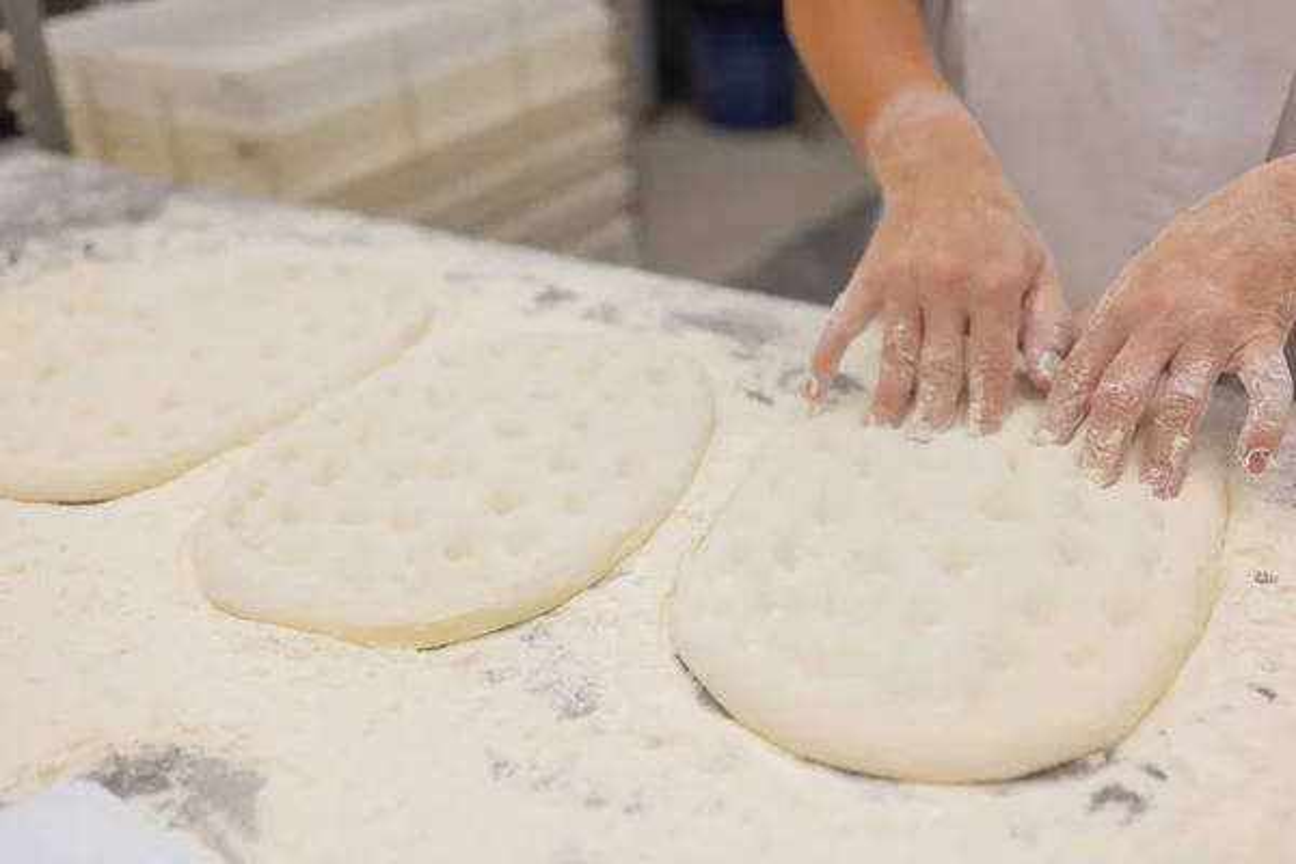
Prompt: Where along the depth axis is the dough @ (947, 601), counting from the camera in centimeters? Format: JSON
Response: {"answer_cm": 82.6}

